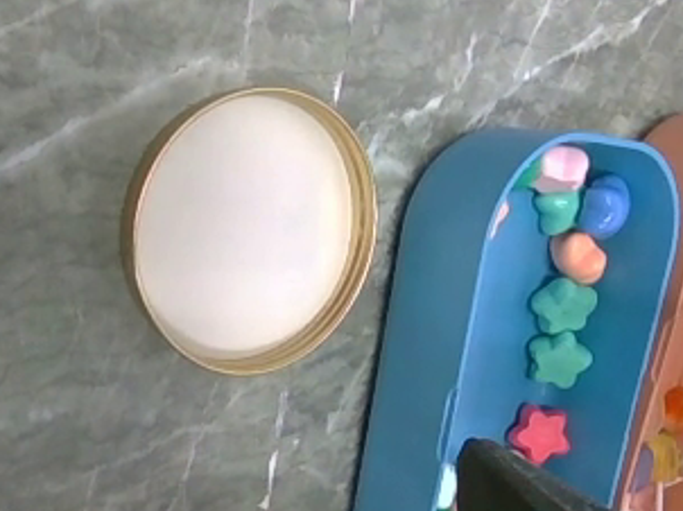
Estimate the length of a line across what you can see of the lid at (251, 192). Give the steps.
Physical span ~ 8.6 cm
Opposite edges: (251, 89), (251, 371)
Apparent span = 371 - 89 = 282 px
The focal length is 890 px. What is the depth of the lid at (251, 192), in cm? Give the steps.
Distance from the camera = focal length * physical span / apparent span = 890 * 8.6 / 282 = 27.1 cm
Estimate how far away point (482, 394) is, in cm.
34.4
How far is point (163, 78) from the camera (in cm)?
24.2
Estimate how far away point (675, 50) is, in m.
0.357
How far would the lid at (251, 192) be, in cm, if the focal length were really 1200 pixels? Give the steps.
Distance from the camera = focal length * physical span / apparent span = 1200 * 8.6 / 282 = 36.6 cm
